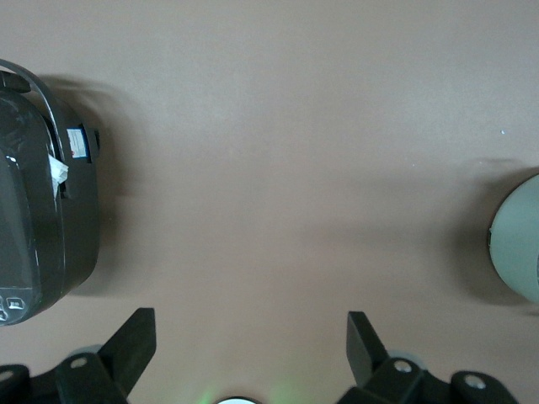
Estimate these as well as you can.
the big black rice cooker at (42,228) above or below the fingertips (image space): Above.
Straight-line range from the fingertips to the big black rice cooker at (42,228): 42 centimetres.
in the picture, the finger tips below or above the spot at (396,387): Above.
